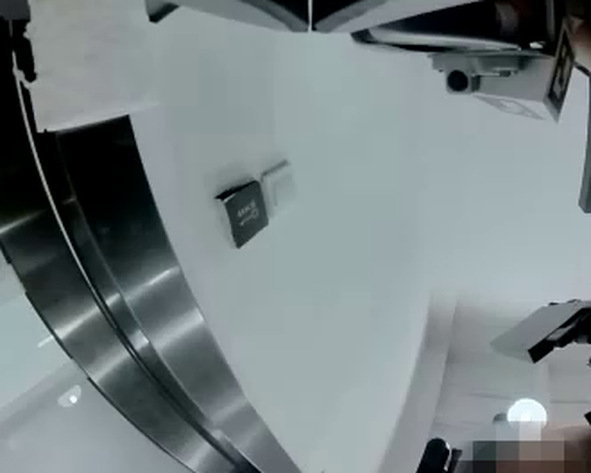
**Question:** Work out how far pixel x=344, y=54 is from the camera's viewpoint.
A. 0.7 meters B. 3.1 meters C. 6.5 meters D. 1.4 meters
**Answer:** A

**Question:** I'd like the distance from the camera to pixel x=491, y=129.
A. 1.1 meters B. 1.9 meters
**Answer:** B

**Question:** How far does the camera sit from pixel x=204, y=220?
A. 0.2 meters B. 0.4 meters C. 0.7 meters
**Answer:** B

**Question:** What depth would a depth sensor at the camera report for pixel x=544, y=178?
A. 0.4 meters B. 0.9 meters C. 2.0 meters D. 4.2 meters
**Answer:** C

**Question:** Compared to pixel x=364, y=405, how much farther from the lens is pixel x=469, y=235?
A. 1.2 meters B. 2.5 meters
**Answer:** A

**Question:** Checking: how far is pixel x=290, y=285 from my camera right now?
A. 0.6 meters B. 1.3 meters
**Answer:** A

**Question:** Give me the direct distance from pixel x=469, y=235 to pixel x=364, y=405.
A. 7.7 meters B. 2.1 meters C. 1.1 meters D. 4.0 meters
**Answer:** B

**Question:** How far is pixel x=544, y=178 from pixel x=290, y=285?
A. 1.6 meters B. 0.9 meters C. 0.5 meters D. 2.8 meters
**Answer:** D

